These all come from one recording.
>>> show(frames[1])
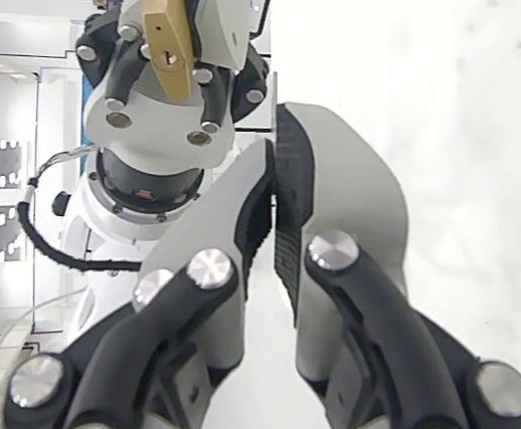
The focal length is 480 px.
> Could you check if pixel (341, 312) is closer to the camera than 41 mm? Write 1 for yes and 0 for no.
0
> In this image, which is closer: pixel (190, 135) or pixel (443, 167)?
pixel (190, 135)
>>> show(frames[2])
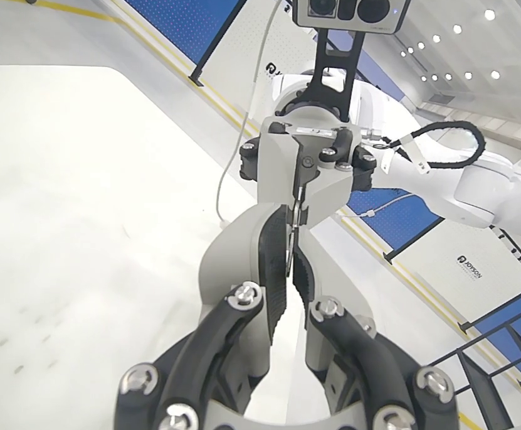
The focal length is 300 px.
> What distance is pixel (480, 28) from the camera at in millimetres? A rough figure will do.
5341 mm
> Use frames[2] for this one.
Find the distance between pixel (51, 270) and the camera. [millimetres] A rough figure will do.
297 mm
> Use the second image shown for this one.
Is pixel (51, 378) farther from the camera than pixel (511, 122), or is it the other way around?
pixel (511, 122)
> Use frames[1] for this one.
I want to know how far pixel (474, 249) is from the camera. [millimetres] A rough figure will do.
281 mm
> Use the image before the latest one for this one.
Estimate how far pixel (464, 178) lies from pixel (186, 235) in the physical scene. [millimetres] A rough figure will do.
223 mm
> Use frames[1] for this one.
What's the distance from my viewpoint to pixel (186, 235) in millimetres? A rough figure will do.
102 mm
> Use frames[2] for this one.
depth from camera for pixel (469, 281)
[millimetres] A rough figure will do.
3237 mm
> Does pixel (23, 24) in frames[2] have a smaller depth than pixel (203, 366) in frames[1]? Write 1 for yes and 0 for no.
0
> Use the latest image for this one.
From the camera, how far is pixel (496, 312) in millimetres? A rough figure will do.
3207 mm
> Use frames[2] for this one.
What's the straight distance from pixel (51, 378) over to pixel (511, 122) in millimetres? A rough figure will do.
8503 mm
